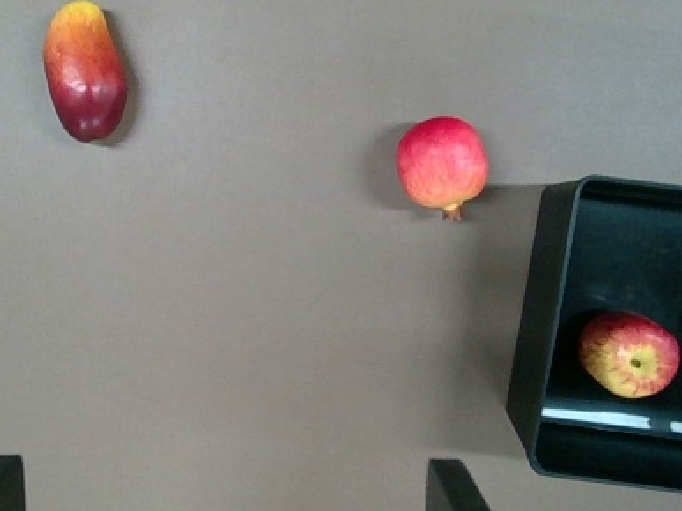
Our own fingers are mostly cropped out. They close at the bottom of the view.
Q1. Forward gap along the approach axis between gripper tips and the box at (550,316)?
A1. 38.0 centimetres

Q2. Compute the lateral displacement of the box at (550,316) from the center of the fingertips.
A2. right: 23.6 centimetres

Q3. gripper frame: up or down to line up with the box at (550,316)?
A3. down

